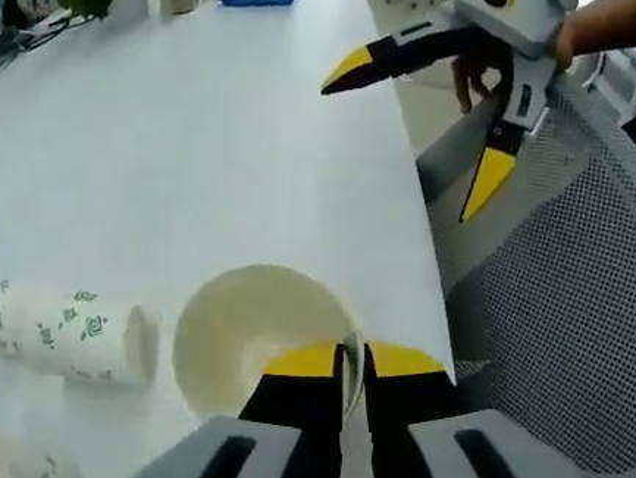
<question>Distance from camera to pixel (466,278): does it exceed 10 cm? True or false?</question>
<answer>true</answer>
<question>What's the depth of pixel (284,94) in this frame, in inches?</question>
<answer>13.8 in</answer>
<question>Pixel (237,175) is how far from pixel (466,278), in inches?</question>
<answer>8.9 in</answer>
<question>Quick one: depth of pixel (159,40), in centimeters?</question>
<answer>42.3 cm</answer>
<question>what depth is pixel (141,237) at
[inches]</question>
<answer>9.4 in</answer>
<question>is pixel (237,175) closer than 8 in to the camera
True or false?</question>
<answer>false</answer>
